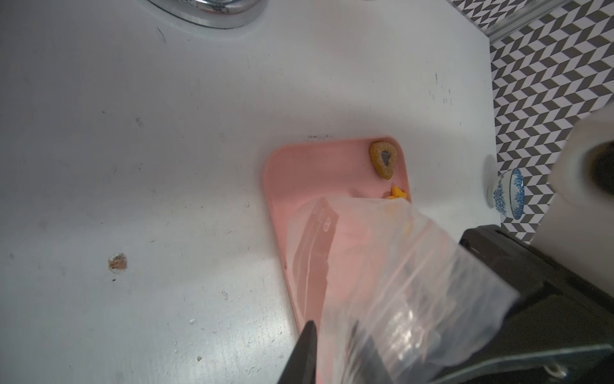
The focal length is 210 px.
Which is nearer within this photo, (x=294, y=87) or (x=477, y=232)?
(x=477, y=232)

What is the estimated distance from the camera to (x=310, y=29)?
0.265m

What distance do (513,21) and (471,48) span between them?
0.492 ft

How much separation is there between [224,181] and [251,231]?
5.2cm

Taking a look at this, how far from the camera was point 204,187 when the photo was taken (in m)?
0.191

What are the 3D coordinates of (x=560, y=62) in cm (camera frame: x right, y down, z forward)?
(58.9, -33.3, 53.3)

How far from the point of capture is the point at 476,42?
58.8cm

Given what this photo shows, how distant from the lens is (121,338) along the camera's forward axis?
0.511 ft

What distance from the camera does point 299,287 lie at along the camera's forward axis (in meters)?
0.228

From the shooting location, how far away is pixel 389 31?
1.170 ft

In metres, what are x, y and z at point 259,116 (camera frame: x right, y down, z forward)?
(-0.065, -0.085, 0.223)

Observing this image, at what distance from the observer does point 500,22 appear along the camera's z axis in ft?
1.930

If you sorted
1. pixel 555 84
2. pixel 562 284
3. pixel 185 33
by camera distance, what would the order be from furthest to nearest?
pixel 555 84 > pixel 185 33 > pixel 562 284

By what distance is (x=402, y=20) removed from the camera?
1.252ft

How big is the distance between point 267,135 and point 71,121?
0.139 metres

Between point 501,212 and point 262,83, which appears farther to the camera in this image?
point 501,212

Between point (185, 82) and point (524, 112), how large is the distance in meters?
0.799

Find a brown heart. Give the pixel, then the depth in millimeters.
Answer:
(384, 159), 313 millimeters
